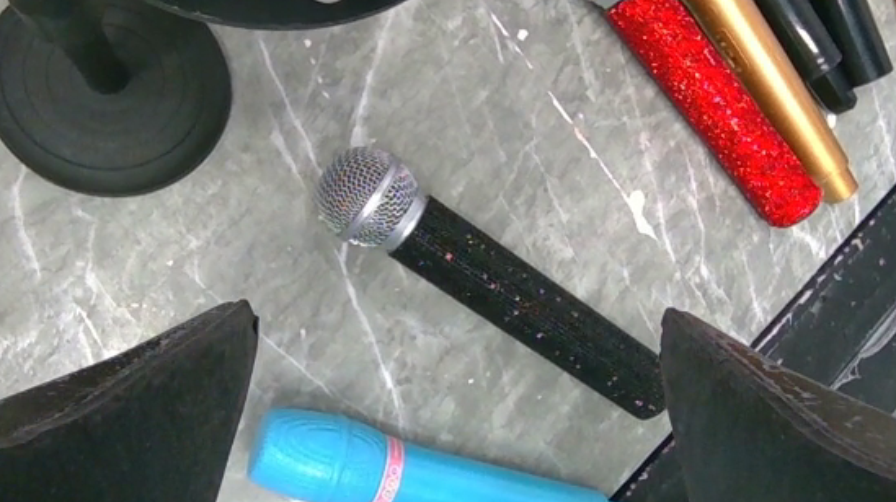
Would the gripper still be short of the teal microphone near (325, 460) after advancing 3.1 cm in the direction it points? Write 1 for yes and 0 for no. 1
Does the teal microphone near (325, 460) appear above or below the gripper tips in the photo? below
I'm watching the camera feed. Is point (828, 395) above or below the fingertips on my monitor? below
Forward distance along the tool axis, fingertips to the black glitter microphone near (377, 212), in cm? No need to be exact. 15 cm
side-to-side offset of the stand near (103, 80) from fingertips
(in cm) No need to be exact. left by 17 cm
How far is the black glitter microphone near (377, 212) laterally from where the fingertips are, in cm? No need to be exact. left by 5 cm
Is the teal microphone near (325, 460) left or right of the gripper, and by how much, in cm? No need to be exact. left by 7 cm
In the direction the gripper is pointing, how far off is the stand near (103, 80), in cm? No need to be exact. 17 cm
